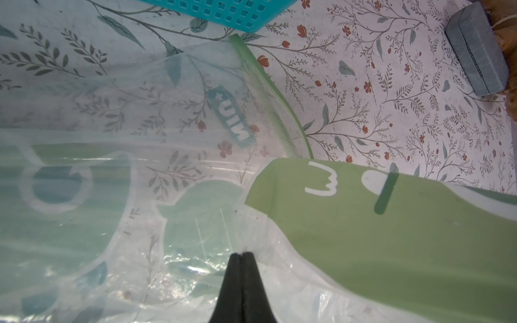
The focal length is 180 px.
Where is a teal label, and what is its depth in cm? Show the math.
Pixel: (221, 100)
Opposite edges: (222, 122), (240, 110)
Size in the image = sqrt((240 - 222)**2 + (122 - 110)**2) = 22 px
Physical size ~ 2.3 cm
Depth = focal length * physical size / size in the image = 180 * 2.3 / 22 = 18.8 cm
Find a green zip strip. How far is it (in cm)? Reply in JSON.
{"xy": [236, 41], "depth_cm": 19.2}
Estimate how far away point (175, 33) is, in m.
0.173
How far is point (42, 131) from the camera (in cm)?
13.7
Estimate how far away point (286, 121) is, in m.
0.209
